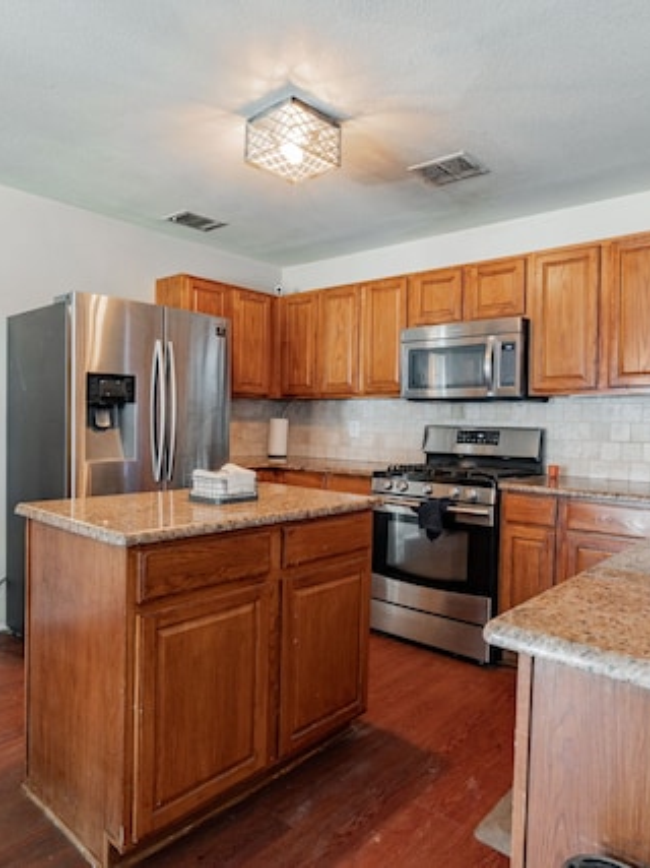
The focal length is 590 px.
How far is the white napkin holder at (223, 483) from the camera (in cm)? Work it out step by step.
Opposite edges: (190, 484), (257, 484)
Actual span ≈ 23.3 cm
Span in the image = 257 - 190 = 67 px
Depth = focal length * actual span / span in the image = 590 * 23.3 / 67 = 205.2 cm
